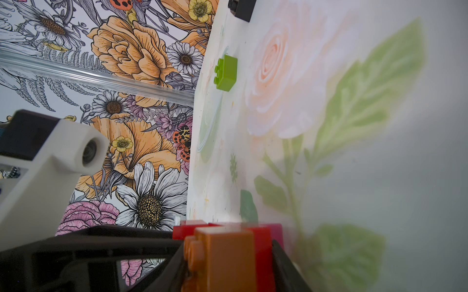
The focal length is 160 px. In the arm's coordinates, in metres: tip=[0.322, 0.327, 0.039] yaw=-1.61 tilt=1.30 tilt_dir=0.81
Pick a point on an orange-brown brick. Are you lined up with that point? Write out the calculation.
Orange-brown brick: pixel (225, 255)
Spot straight below the gripper: (282, 240)
Error right in the picture ≈ 0.026 m, ignoring height (the point only appears left of the landing spot because of the viewpoint)
Error up in the picture ≈ 0.005 m, ignoring height (the point only appears below the landing spot because of the viewpoint)
Picture right, in the arm's axes = (cos(yaw), sin(yaw)) = (cos(-1.61), sin(-1.61)) = (-0.039, -0.999)
Picture up, in the arm's axes = (-sin(yaw), cos(yaw)) = (0.999, -0.039)
Move = error right * picture right + error up * picture up = 0.026 * (-0.039, -0.999) + 0.005 * (0.999, -0.039) = (0.004, -0.026) m
New position = tip + move = (0.322, 0.327) + (0.004, -0.026) = (0.326, 0.301) m
Distance to move = sqrt(0.004^2 + (-0.026)^2) = 0.026 m
Lined up (within 0.02 m)? 0.026 >= 0.02, so no
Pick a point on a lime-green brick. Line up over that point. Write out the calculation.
Lime-green brick: pixel (226, 73)
Spot straight below the gripper: (282, 240)
Error right in the picture ≈ -0.084 m
Error up in the picture ≈ 0.175 m
Picture right, in the arm's axes = (cos(yaw), sin(yaw)) = (cos(-1.61), sin(-1.61)) = (-0.039, -0.999)
Picture up, in the arm's axes = (-sin(yaw), cos(yaw)) = (0.999, -0.039)
Move = error right * picture right + error up * picture up = -0.084 * (-0.039, -0.999) + 0.175 * (0.999, -0.039) = (0.178, 0.077) m
New position = tip + move = (0.322, 0.327) + (0.178, 0.077) = (0.500, 0.404) m
Distance to move = sqrt(0.178^2 + 0.077^2) = 0.194 m
Lined up already (within 0.02 m)? 0.194 >= 0.02, so no
